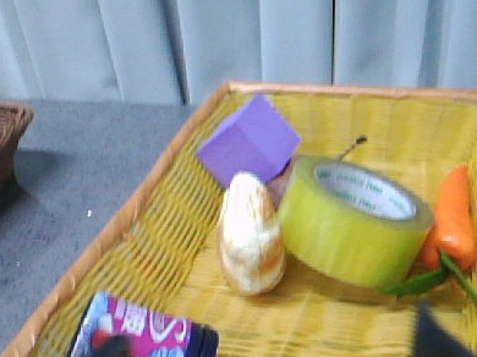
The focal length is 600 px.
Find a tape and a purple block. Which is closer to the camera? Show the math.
Tape: at (352, 223), depth ≈ 40.5 cm
Purple block: at (255, 142), depth ≈ 51.0 cm
Compare the depths: 40.5 < 51.0
Answer: tape
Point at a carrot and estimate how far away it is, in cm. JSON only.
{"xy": [453, 235], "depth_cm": 44.0}
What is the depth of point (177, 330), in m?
0.352
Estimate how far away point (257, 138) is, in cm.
51.3
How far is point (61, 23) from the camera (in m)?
0.758
